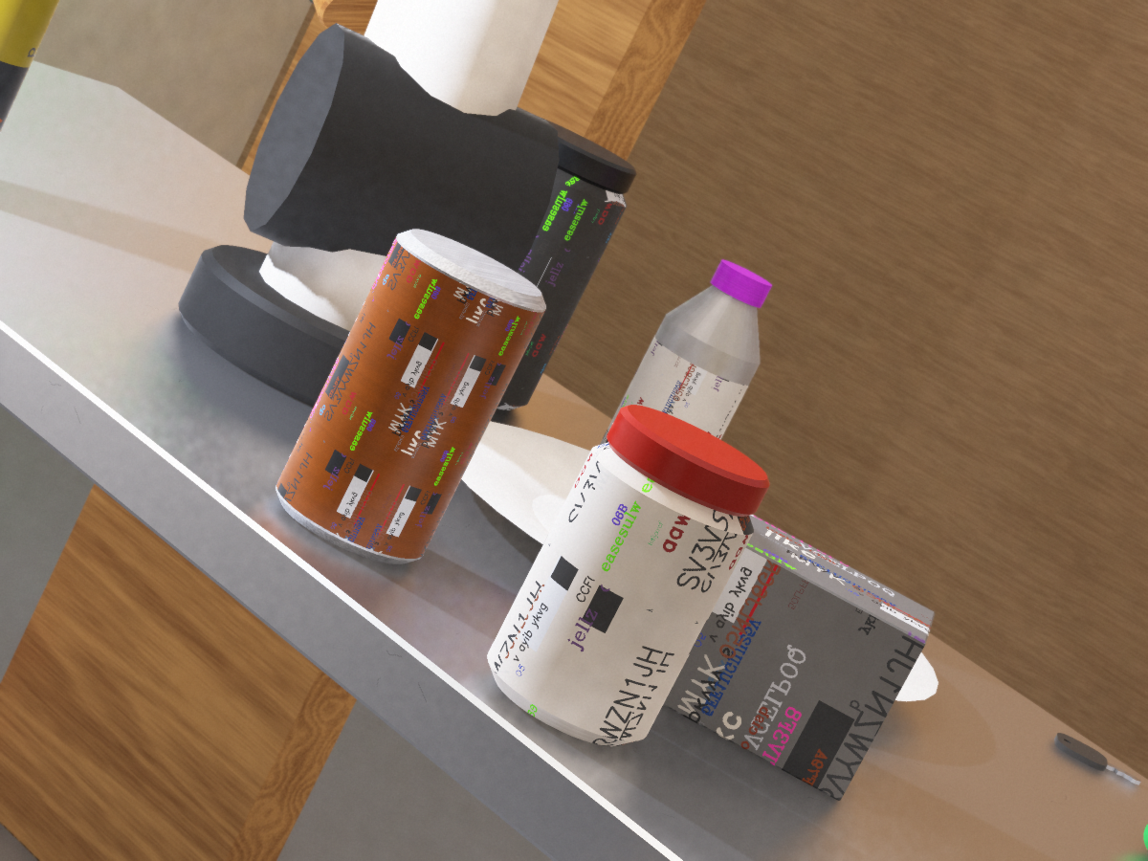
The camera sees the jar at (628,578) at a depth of 0.94 m.
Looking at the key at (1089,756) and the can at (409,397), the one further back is the key.
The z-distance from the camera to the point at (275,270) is 1.27 m.
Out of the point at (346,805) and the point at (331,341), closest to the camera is the point at (331,341).
